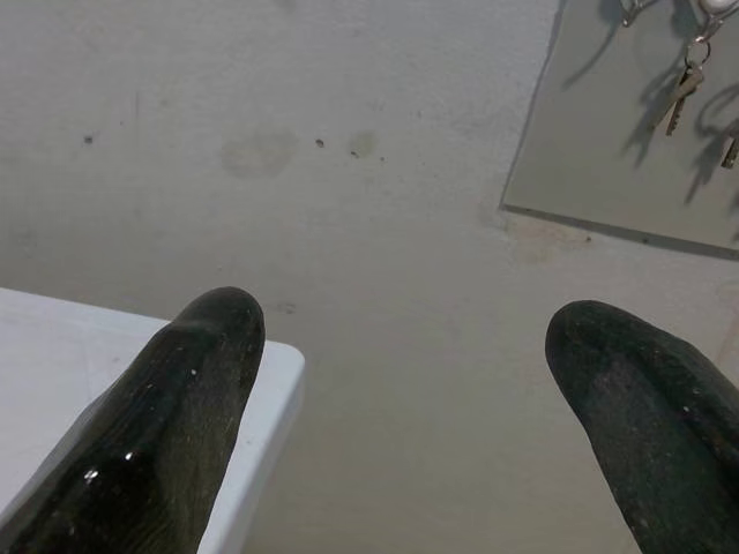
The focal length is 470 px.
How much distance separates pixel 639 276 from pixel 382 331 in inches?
10.59

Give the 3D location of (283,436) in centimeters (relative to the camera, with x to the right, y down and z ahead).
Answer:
(-6.7, 12.0, 34.8)

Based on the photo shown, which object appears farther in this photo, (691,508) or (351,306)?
(351,306)

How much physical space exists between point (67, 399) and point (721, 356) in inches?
23.50

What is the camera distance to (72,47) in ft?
1.45

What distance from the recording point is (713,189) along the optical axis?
1.385 ft

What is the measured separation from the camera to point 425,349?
527 millimetres

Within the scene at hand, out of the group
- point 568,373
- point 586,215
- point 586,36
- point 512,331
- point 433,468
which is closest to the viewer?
point 568,373

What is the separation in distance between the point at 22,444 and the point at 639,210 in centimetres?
50.8

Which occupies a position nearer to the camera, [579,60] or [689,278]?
[579,60]

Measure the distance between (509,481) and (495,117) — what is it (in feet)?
1.44

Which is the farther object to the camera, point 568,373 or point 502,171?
point 502,171

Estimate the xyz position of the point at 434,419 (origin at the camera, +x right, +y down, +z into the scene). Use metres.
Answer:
(0.073, 0.172, 0.562)

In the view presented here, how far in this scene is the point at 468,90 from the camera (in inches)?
16.54

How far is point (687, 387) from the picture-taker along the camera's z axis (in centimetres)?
6.7

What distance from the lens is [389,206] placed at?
0.47 metres

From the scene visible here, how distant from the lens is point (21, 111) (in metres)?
0.47

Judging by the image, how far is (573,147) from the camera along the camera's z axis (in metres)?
0.42

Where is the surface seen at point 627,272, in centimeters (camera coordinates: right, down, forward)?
(25.3, -0.3, 46.6)

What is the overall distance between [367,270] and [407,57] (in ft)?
0.69

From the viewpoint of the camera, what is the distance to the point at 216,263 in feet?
1.68

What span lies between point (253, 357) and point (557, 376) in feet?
0.21

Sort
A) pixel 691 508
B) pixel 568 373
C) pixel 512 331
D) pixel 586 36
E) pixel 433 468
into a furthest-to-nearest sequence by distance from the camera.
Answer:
1. pixel 433 468
2. pixel 512 331
3. pixel 586 36
4. pixel 568 373
5. pixel 691 508
